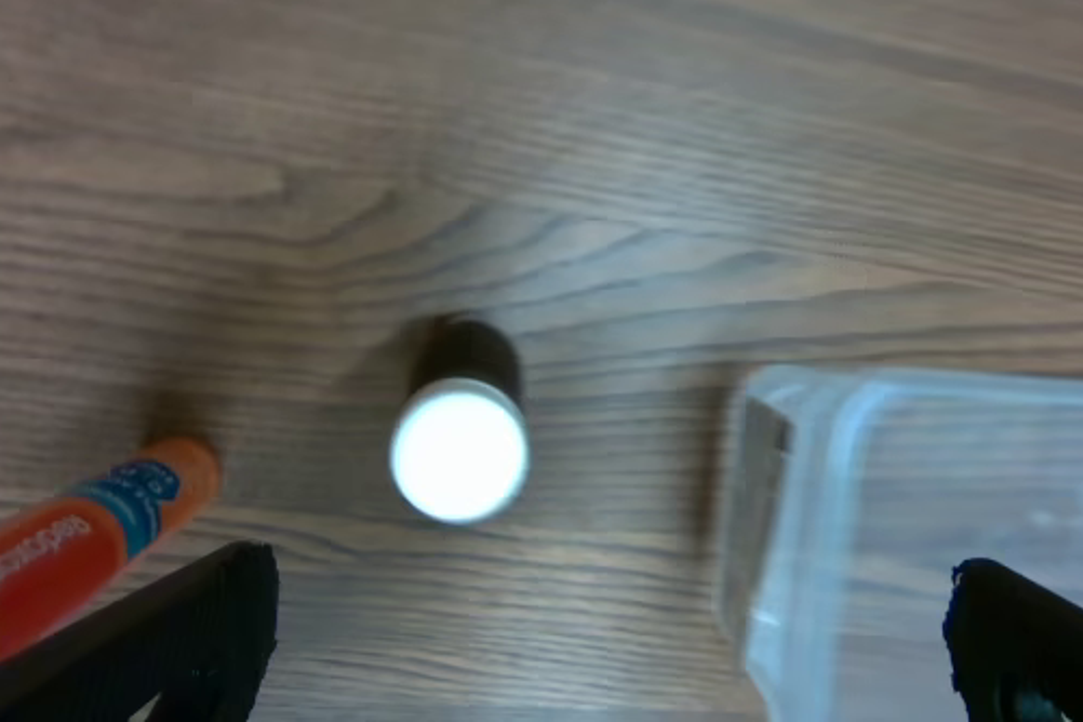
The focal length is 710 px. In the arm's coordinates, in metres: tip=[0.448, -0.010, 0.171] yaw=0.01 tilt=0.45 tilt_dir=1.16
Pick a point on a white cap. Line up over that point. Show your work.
White cap: at (461, 448)
Going straight down, the gripper lands at: (520, 404)
Offset right in the image ≈ -0.020 m
Offset up in the image ≈ 0.007 m (as if seen from straight overhead; perspective puts the point's pixel below the landing spot)
Image right, in the arm's axes = (cos(yaw), sin(yaw)) = (cos(0.01), sin(0.01)) = (1.000, 0.010)
Image up, in the arm's axes = (-sin(yaw), cos(yaw)) = (-0.010, 1.000)
Move = offset right × image right + offset up × image up = -0.020 × (1.000, 0.010) + 0.007 × (-0.010, 1.000) = (-0.020, 0.007) m
New position = tip + move = (0.448, -0.010) + (-0.020, 0.007) = (0.428, -0.003) m
Length of the move = √((-0.020)² + 0.007²) = 0.021 m
Lined up to begin with (within 0.02 m)? 0.021 ≥ 0.02, so no
